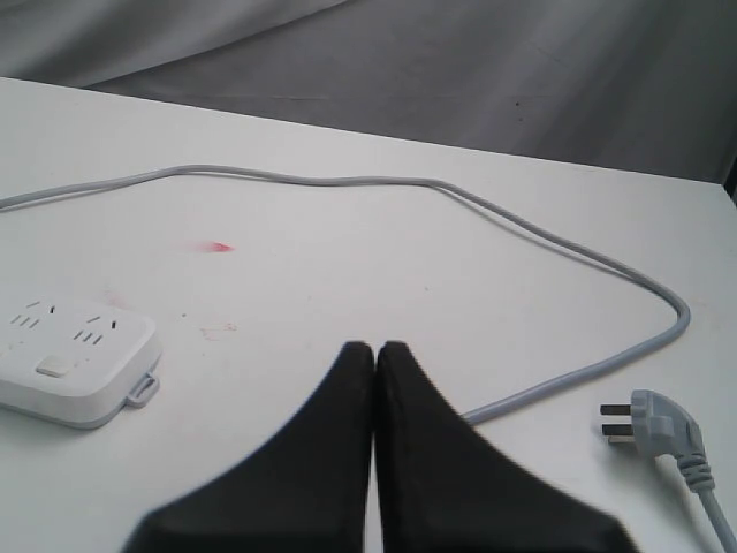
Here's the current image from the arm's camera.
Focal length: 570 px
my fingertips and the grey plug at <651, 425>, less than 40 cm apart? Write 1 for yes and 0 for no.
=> 1
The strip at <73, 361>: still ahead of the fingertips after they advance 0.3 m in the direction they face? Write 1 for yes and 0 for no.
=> 0
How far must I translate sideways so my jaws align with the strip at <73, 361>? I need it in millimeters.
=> 162 mm to the left.
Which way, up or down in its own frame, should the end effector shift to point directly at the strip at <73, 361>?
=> Down.
